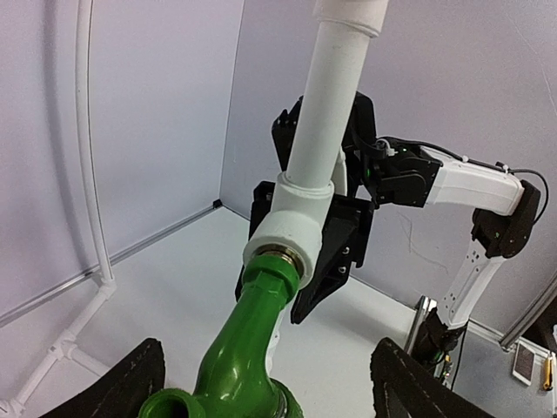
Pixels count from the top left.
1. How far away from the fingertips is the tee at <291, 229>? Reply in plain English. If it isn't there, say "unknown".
It's 6.9 cm.
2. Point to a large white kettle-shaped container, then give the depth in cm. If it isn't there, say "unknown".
unknown
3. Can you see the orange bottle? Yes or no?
no
